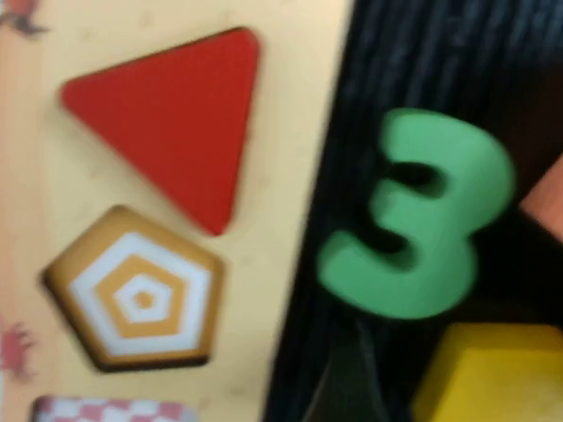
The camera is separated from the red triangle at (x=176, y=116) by 9.4 cm.
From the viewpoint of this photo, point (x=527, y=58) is 9.7 cm away.
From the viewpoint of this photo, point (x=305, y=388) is 11.6 cm away.
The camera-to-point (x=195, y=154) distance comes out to 9.5 cm.
